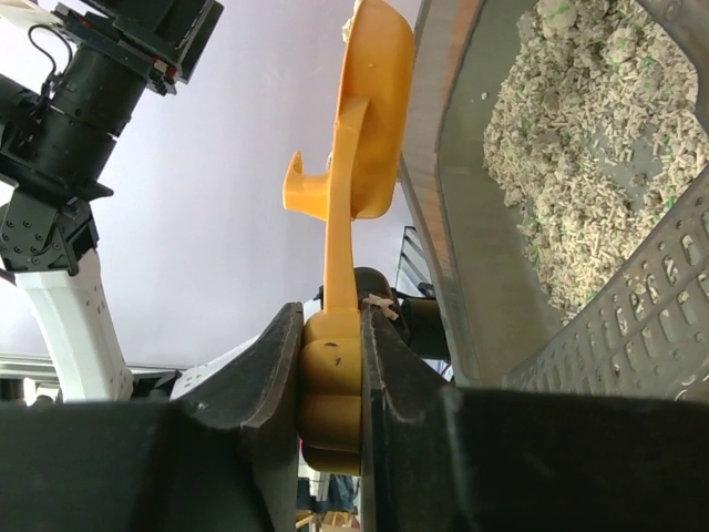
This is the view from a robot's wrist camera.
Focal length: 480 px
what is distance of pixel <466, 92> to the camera It's 435 millimeters away.
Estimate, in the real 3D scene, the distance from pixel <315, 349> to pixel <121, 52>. They're about 340 millimeters apart.
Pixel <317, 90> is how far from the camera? Roughly 708 millimeters.
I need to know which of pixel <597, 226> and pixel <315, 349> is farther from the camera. That would be pixel <597, 226>.
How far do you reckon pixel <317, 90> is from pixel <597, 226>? Approximately 515 millimeters.
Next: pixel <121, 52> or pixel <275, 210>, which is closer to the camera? I'd say pixel <121, 52>.
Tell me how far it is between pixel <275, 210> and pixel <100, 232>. Roughly 277 millimeters.
